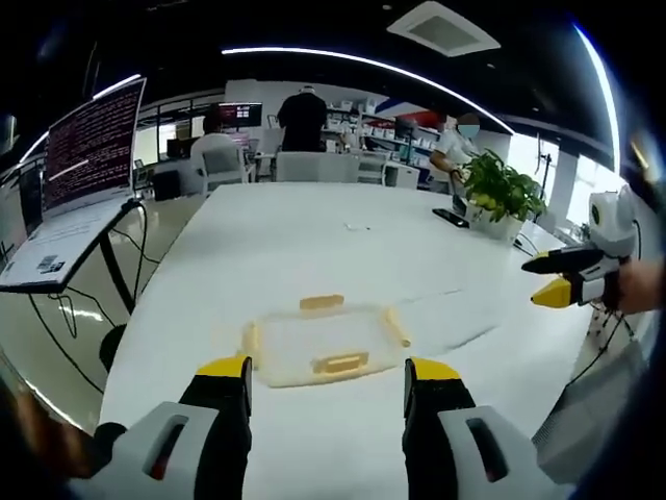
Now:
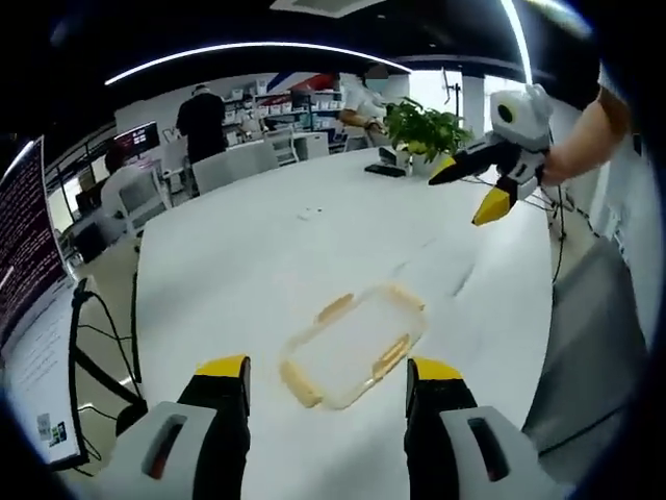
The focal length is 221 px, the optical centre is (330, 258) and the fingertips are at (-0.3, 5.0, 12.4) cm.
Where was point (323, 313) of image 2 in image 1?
[306, 300]
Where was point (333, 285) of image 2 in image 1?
[336, 289]
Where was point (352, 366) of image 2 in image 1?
[299, 356]
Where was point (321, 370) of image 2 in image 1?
[276, 347]
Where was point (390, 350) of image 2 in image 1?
[341, 357]
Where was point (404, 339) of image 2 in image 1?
[361, 355]
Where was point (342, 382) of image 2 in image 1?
[286, 367]
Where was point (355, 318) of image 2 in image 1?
[336, 322]
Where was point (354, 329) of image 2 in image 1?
[328, 330]
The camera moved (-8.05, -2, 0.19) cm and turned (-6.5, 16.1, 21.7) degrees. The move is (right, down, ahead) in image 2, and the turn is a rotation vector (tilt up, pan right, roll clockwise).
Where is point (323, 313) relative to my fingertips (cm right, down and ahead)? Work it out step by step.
Same point in image 1: (306, 300)
Lens distortion: small
With the camera's turn undone = (306, 300) rotated by (6.5, -16.1, -21.7) degrees = (256, 295)
Disparity in x = 256 - 323 = -67 px
Pixels from centre = 256 - 330 = -74 px
Depth = (focal length · move right - pixels from centre · move ahead) / disparity = (221 · (-8.05) - (-74) · 0.19) / (-67) = (-1779.05 - (-14.06)) / (-67) = -1764.99 / (-67) = 26.3 cm
Right of the camera = (x - centre x) · depth / focal length = (323 - 330) · 26.3 / 221 = -0.8 cm
Down from the camera = (y - centre y) · depth / focal length = (313 - 258) · 26.3 / 221 = 6.5 cm
From the fingertips = (right, down, depth) - fingertips = (-0.8, 6.5, 26.3) - (-0.3, 5.0, 12.4) = (-0.5, 1.5, 13.9) cm
Between the fingers? no
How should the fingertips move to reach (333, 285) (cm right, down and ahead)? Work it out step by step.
Same point in image 1: (336, 289)
Lens distortion: small
With the camera's turn undone = (336, 289) rotated by (6.5, -16.1, -21.7) degrees = (281, 272)
Disparity in x = 281 - 333 = -52 px
Pixels from centre = 281 - 330 = -49 px
Depth = (focal length · move right - pixels from centre · move ahead) / disparity = (221 · (-8.05) - (-49) · 0.19) / (-52) = (-1779.05 - (-9.31)) / (-52) = -1769.74 / (-52) = 34.0 cm
Right of the camera ≈ 0.5 cm
Down from the camera ≈ 4.3 cm
From the fingertips = (right, down, depth) - fingertips = (0.5, 4.3, 34.0) - (-0.3, 5.0, 12.4) = (0.8, -0.7, 21.6) cm
Between the fingers? no
